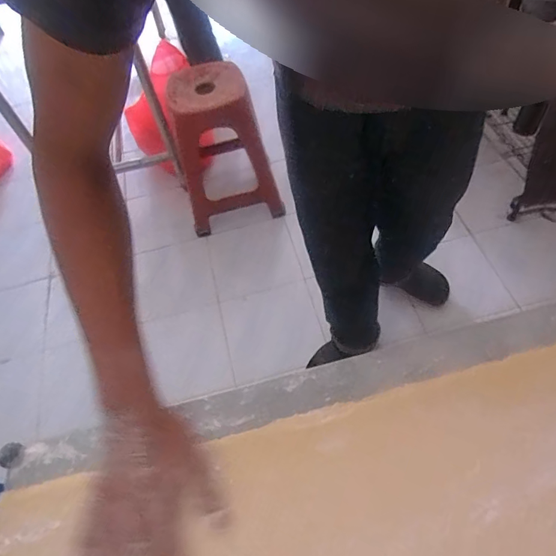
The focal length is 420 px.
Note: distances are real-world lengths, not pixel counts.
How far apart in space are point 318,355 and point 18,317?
122.3 centimetres

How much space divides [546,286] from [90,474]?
4.629ft

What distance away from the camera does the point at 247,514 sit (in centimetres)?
37.4

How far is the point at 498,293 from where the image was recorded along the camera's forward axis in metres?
1.345

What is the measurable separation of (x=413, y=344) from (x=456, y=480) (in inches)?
5.15

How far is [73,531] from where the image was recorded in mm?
372

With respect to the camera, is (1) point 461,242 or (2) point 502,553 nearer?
(2) point 502,553

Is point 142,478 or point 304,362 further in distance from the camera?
point 304,362

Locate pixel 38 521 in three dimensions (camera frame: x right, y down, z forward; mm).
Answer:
(-222, 225, 386)

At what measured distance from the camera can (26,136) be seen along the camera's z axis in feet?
4.565

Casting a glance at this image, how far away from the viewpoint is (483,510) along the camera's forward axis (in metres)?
0.364

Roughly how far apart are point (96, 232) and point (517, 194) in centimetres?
142.5

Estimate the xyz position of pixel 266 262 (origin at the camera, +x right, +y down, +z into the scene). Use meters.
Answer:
(-0.040, -0.058, 1.520)

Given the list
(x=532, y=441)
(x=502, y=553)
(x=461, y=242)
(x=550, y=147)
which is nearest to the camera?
(x=502, y=553)

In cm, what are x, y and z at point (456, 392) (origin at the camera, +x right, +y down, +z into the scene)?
(17.8, 11.4, 41.6)

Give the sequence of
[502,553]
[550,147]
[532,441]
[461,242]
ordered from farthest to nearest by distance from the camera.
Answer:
[461,242], [550,147], [532,441], [502,553]

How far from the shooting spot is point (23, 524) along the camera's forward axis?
1.264 feet

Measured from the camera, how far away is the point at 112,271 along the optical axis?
0.413 meters

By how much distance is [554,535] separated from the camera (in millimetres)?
351

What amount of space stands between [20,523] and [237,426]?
21.5cm

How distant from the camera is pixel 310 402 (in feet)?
1.404

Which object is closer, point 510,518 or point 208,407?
point 510,518

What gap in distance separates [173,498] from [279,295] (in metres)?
1.080
